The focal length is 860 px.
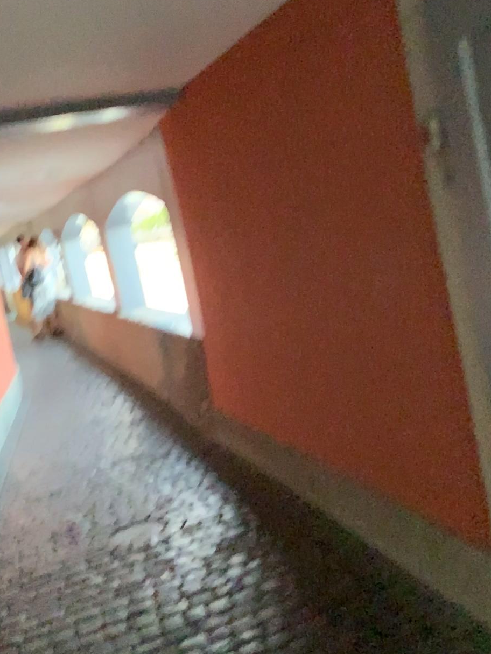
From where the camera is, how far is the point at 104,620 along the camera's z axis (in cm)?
325

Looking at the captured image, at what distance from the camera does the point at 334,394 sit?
342 cm

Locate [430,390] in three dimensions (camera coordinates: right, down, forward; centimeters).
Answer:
(58, 20, 270)

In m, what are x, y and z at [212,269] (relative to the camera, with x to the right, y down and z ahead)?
(-0.18, -0.31, 4.64)

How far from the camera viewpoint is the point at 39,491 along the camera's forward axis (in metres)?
4.91

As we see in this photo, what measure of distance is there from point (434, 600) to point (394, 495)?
1.28ft

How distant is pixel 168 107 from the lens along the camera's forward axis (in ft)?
15.2

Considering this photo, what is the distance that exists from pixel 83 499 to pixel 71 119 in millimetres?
1994

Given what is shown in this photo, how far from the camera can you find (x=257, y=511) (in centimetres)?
400

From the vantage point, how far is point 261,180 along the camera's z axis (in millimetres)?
3628

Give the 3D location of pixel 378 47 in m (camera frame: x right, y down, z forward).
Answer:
(0.40, -0.83, 2.50)

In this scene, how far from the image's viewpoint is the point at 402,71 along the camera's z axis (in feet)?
7.78

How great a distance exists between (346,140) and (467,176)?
2.35 feet

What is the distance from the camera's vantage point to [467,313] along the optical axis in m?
2.35

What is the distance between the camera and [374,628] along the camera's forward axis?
2.82m

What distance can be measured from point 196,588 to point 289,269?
130cm
